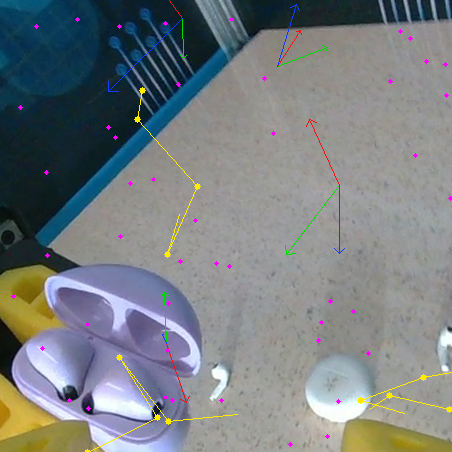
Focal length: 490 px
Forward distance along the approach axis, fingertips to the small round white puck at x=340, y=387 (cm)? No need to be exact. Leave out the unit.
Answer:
21
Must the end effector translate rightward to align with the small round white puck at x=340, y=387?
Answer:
Yes.
